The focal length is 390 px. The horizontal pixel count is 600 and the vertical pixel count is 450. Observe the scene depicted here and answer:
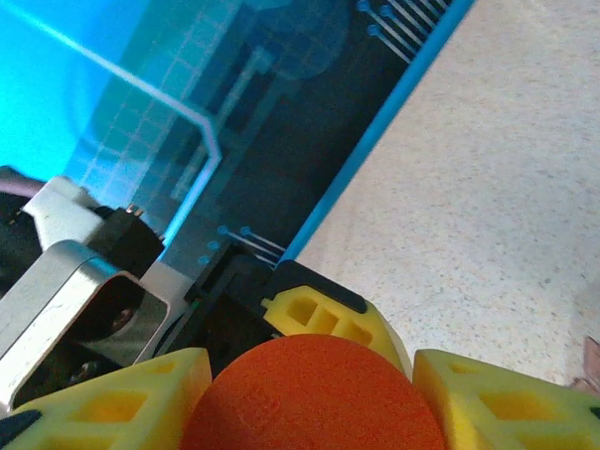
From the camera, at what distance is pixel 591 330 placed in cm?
27.9

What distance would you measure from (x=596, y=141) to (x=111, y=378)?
1.364 feet

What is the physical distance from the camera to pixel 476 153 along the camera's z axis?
1.502 ft

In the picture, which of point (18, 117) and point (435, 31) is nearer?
point (18, 117)

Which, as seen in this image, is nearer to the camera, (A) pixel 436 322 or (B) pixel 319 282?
(B) pixel 319 282

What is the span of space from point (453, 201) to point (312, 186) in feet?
1.127

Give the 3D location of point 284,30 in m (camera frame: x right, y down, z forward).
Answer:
(-0.025, -0.321, 0.636)

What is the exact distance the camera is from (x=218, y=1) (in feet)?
1.959

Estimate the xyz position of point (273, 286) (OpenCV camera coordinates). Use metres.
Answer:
(-0.011, 0.026, 0.167)

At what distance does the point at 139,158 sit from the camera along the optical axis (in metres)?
0.655

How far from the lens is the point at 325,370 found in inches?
3.05

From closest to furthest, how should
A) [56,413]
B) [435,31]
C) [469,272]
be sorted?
[56,413], [469,272], [435,31]

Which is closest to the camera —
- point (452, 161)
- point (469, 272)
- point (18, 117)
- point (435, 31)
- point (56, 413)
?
point (56, 413)

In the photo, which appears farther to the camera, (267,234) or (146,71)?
(267,234)

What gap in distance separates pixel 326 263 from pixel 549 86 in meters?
0.377

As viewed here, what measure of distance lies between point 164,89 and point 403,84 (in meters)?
0.415

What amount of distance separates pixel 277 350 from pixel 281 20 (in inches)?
25.87

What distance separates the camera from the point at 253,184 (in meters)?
0.724

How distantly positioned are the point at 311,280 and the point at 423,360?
8.1 cm

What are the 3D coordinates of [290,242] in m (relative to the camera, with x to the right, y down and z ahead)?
(-0.019, 0.036, 0.791)

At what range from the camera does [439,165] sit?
504mm

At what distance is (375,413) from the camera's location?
0.072m

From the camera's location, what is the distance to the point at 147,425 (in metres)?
0.059
